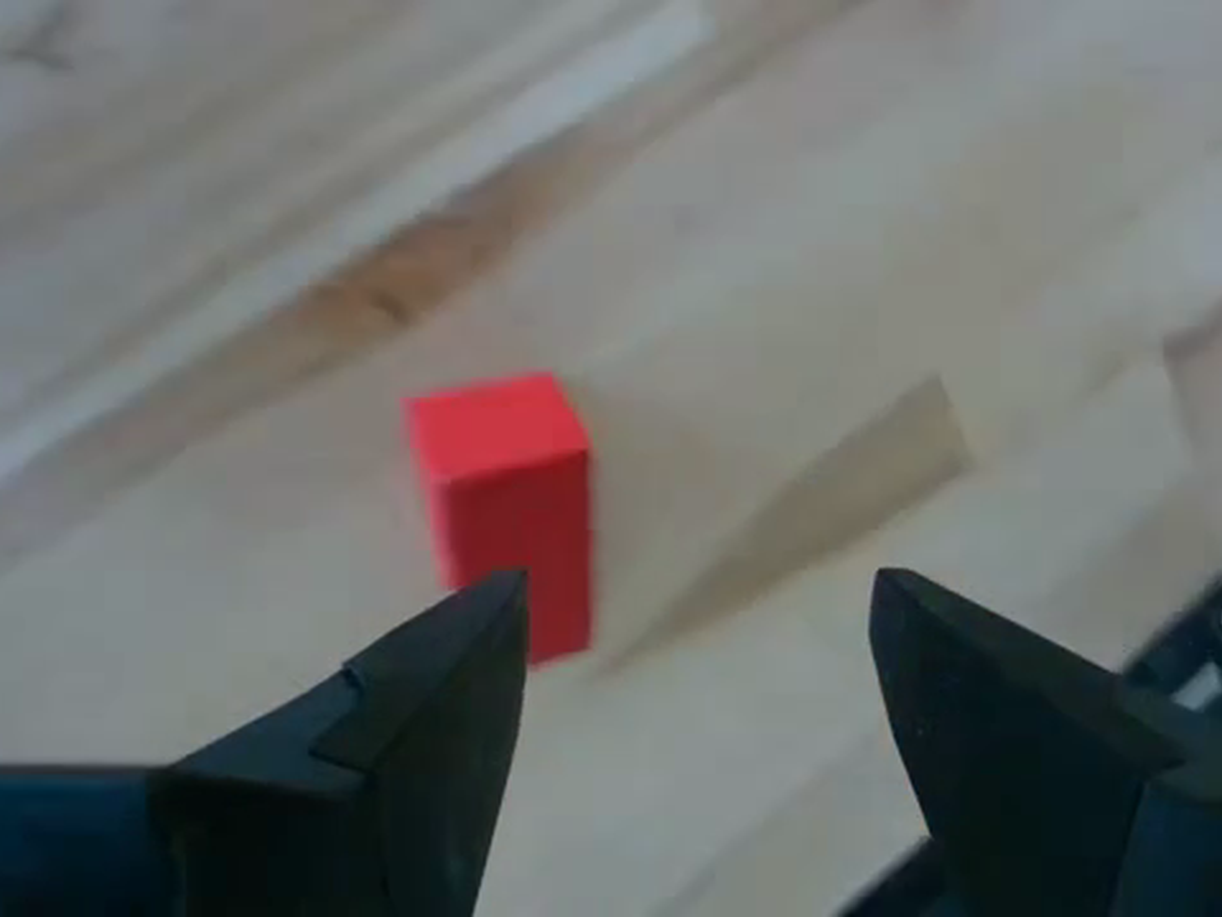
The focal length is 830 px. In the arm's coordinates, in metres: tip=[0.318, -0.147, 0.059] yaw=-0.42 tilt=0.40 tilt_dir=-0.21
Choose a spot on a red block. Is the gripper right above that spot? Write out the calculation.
Red block: at (495, 431)
Spot straight below the gripper: (578, 491)
Offset right in the image ≈ -0.015 m
Offset up in the image ≈ 0.012 m
Image right, in the arm's axes = (cos(yaw), sin(yaw)) = (cos(-0.42), sin(-0.42)) = (0.913, -0.408)
Image up, in the arm's axes = (-sin(yaw), cos(yaw)) = (0.408, 0.913)
Move = offset right * image right + offset up * image up = -0.015 * (0.913, -0.408) + 0.012 * (0.408, 0.913) = (-0.009, 0.017) m
Target = tip + move = (0.318, -0.147) + (-0.009, 0.017) = (0.309, -0.130) m
Length of the move = sqrt((-0.009)^2 + 0.017^2) = 0.019 m
Lined up (within 0.02 m)? 0.019 < 0.02, so yes
